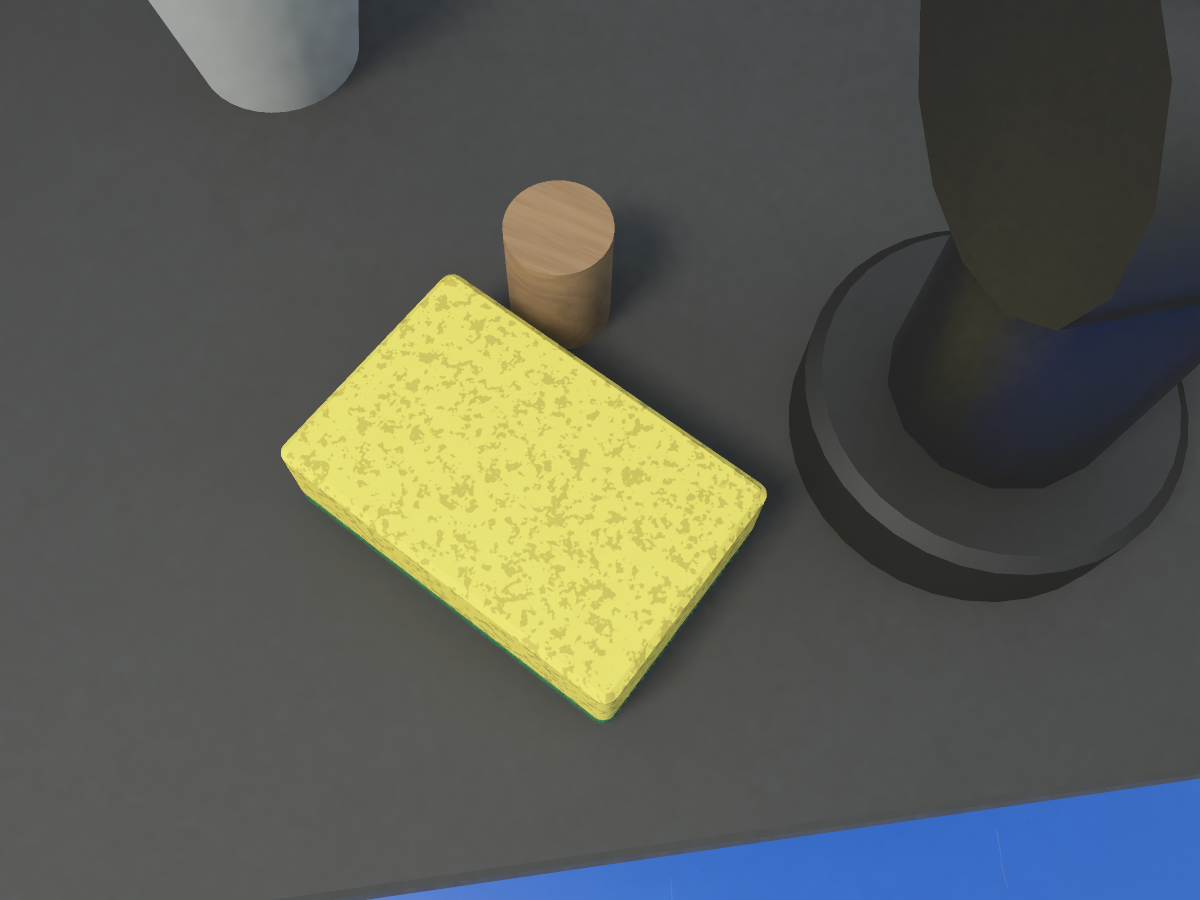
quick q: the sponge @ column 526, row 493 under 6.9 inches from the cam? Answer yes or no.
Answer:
No
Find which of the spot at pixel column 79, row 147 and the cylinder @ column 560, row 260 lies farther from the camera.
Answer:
spot at pixel column 79, row 147
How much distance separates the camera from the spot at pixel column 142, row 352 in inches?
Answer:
14.2
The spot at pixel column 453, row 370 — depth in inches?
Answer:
12.7
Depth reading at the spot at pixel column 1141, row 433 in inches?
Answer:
12.5
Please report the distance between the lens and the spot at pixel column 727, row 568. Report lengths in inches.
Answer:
13.2
